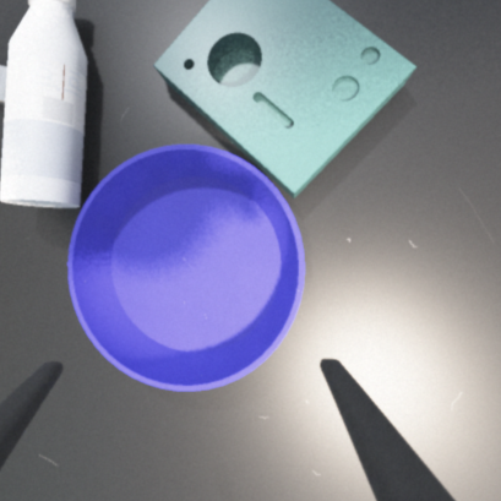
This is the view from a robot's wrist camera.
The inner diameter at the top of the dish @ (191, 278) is 5.6 inches.
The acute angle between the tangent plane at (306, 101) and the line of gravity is 90°.
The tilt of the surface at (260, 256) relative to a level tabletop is 0°.
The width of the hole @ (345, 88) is 0.6 inches.
